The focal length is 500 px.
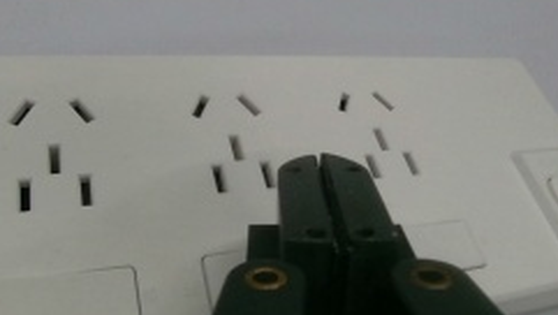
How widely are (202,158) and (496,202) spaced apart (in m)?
0.085

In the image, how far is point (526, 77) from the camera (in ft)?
0.613

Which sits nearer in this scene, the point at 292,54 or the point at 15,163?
the point at 15,163

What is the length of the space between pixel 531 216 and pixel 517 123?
0.122 ft

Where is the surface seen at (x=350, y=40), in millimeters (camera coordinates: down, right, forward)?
(-49, 30, 213)

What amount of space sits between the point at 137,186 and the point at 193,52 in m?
0.080

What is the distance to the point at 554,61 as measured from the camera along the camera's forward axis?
0.247 metres

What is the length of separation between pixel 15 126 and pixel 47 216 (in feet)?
0.085

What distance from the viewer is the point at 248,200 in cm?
12.3

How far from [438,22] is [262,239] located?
187mm

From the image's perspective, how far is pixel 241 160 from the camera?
0.129m

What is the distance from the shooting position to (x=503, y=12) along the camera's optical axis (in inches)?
10.26

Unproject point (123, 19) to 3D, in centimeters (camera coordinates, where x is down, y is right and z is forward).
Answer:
(-5.0, -5.7, 18.4)

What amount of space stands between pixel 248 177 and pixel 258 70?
39 mm

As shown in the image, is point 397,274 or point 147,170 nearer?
point 397,274

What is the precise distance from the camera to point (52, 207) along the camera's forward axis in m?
0.108

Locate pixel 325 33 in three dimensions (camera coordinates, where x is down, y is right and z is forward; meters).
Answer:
(-0.051, 0.019, 0.211)

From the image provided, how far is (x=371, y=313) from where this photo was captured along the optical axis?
3.05 inches

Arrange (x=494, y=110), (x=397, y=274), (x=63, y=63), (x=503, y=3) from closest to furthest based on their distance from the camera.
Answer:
(x=397, y=274)
(x=63, y=63)
(x=494, y=110)
(x=503, y=3)

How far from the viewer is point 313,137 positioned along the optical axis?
140 mm

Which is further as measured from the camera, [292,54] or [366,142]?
[292,54]

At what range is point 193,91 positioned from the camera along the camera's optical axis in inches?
5.46

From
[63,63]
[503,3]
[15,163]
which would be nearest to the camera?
[15,163]
